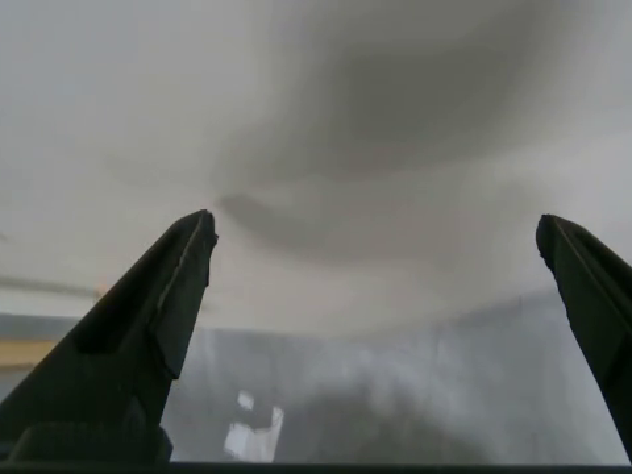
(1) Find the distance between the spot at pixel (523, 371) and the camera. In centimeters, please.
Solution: 61.2 centimeters
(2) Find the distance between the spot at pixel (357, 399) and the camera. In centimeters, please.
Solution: 72.7 centimeters
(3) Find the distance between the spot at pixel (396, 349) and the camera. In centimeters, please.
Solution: 70.9 centimeters
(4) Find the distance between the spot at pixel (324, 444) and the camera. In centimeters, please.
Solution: 73.8 centimeters
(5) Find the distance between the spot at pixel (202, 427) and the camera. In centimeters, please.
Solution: 87.8 centimeters
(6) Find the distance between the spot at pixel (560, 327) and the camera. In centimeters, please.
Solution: 59.8 centimeters
